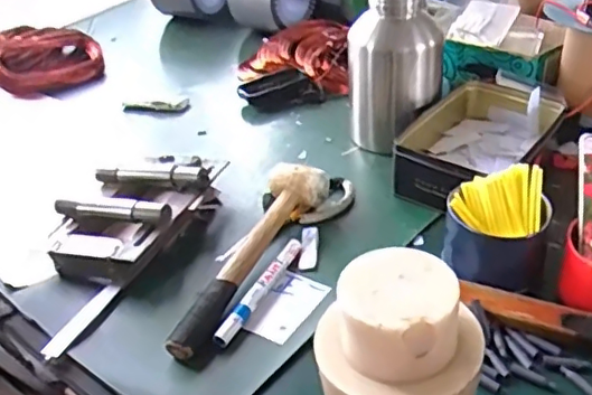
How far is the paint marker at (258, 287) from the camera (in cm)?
62.4
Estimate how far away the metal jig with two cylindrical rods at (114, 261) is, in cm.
69.4
